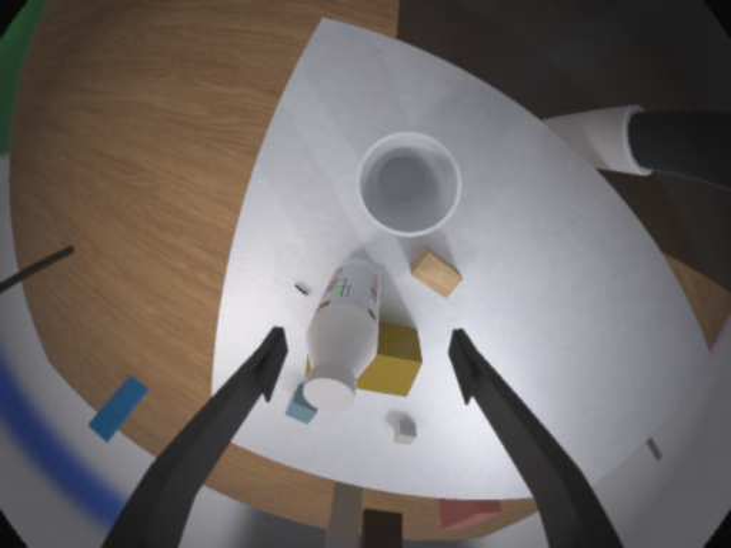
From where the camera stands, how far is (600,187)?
0.736 ft

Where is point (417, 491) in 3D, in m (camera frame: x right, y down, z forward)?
(0.127, 0.532, 0.501)

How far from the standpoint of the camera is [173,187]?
102.8 cm

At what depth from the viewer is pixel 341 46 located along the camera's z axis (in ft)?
0.65

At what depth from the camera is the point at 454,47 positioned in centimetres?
49.5

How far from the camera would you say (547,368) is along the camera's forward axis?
12.91 inches

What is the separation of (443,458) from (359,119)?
570 mm

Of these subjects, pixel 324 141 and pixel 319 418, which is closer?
pixel 324 141

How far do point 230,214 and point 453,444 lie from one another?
1.16 meters

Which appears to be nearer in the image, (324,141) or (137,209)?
(324,141)

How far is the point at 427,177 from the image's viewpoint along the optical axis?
0.23 metres

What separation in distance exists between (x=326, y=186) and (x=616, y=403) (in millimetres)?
717

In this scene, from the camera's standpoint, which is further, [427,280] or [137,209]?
[137,209]

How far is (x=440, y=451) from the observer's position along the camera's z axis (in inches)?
16.42

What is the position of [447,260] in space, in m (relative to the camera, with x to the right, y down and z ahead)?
(0.087, -0.014, 0.276)

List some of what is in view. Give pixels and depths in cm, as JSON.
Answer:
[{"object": "cup", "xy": [409, 184], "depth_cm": 24.5}, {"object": "bottle", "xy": [343, 336], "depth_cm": 16.7}, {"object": "block", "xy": [434, 271], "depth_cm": 25.2}]

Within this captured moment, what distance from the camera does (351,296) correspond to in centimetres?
20.4

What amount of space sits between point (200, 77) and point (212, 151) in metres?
0.38
